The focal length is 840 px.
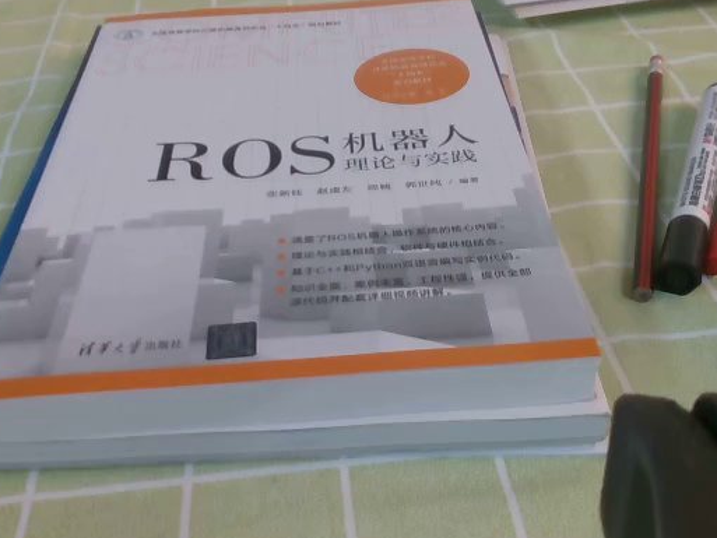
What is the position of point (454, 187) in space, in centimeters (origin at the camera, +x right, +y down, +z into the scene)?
(3.5, -3.0, 31.1)

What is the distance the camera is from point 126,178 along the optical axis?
1.064ft

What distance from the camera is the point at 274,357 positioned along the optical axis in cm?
25.0

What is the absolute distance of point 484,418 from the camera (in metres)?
0.254

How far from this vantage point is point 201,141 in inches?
13.46

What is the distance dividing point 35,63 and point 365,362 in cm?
32.3

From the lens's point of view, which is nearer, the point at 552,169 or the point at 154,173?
the point at 154,173

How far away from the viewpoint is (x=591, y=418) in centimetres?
25.4

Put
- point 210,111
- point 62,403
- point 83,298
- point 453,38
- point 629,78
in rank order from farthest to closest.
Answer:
point 629,78 > point 453,38 > point 210,111 > point 83,298 > point 62,403

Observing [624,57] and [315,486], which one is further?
[624,57]

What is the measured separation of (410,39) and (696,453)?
0.336m

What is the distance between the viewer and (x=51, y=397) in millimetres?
243

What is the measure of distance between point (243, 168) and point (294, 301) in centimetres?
8.0

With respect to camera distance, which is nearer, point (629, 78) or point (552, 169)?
point (552, 169)

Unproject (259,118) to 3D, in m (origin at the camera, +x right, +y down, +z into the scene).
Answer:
(-0.042, -0.063, 0.355)

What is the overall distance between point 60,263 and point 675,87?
1.021ft

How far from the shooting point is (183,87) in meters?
0.378

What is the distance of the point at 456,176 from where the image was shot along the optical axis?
12.46 inches

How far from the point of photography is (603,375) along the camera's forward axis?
286mm

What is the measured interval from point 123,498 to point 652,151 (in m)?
0.265

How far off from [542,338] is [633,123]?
19.6 cm

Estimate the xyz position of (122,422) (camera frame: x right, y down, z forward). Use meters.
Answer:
(-0.070, 0.046, 0.251)

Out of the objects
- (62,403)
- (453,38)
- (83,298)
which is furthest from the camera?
(453,38)
